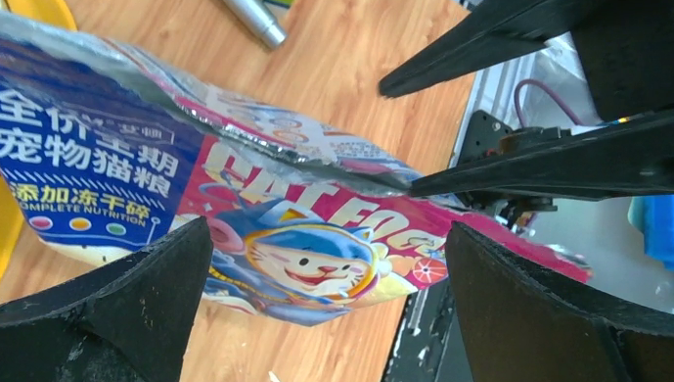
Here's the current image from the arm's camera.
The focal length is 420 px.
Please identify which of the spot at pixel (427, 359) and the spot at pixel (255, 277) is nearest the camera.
The spot at pixel (255, 277).

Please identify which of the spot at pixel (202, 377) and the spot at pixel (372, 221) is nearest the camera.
The spot at pixel (372, 221).

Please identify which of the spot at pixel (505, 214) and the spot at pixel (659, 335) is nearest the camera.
The spot at pixel (659, 335).

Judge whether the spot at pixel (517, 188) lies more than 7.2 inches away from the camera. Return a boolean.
False

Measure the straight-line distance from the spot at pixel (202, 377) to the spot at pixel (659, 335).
16.6 inches.

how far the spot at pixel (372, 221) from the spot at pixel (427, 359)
13.8 inches.

